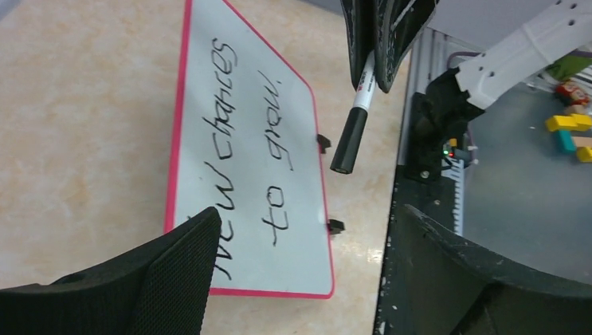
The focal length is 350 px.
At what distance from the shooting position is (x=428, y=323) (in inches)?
4.17

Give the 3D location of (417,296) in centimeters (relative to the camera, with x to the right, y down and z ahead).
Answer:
(4.2, 4.4, 11.7)

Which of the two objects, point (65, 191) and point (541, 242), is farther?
point (541, 242)

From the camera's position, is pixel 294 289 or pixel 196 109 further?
pixel 294 289

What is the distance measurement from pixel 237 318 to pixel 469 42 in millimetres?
781

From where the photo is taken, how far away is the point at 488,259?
8.4cm

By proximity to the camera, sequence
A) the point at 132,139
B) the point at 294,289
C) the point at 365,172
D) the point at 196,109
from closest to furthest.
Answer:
the point at 196,109 < the point at 294,289 < the point at 132,139 < the point at 365,172

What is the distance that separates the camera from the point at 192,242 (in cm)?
11.2

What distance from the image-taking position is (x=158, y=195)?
0.50 meters

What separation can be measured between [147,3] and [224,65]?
0.39 meters

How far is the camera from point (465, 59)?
78.4cm

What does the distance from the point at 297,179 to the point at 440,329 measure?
37.6 centimetres

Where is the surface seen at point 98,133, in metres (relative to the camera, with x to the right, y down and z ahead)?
(-0.297, -0.051, 0.526)

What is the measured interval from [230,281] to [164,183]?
0.26 meters

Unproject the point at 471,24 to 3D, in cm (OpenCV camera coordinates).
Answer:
(39.8, -32.5, 76.3)

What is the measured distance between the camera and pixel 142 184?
50.5 cm

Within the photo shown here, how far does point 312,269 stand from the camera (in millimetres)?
434

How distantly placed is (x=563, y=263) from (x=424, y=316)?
66.0cm

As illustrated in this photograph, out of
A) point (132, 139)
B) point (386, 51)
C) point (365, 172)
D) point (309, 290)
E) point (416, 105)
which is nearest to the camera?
point (386, 51)

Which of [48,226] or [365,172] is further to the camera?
[365,172]

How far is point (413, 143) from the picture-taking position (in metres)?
0.63

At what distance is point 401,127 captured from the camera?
2.157 ft

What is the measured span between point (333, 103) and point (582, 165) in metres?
0.56
